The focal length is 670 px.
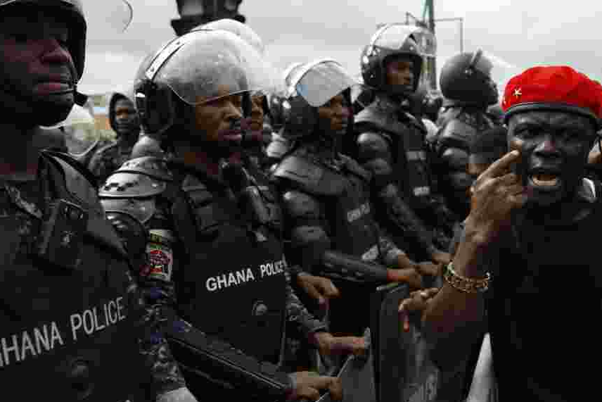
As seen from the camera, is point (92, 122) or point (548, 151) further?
point (92, 122)

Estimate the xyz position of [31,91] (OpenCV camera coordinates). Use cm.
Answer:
(-62, -25, 154)

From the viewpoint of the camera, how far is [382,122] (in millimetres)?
5486

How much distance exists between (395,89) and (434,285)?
1.84 m

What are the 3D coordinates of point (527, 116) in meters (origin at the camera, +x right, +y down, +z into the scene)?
(0.79, -0.29, 2.33)

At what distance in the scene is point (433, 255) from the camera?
204 inches

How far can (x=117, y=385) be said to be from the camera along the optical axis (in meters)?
1.72

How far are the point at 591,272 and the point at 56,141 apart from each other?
2344mm

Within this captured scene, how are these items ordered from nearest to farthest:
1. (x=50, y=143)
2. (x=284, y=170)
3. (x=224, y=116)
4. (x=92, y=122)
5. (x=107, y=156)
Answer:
(x=50, y=143) → (x=224, y=116) → (x=284, y=170) → (x=92, y=122) → (x=107, y=156)

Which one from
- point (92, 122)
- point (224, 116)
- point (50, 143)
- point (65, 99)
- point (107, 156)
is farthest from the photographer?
point (107, 156)

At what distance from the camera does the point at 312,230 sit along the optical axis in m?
4.05

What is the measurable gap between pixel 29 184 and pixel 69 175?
19 cm

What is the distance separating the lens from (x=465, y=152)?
6226 millimetres

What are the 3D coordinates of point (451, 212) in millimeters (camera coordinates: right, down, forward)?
(1425, 106, 6324)

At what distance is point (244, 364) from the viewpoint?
2.47 metres

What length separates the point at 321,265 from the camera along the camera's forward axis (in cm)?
403

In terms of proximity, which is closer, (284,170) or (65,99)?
(65,99)

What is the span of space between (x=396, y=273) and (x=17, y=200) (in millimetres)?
2787

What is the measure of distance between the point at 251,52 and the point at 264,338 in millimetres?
1279

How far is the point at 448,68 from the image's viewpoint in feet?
22.6

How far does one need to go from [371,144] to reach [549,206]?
2.90 meters

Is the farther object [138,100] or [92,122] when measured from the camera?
[92,122]

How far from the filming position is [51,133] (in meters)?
3.04
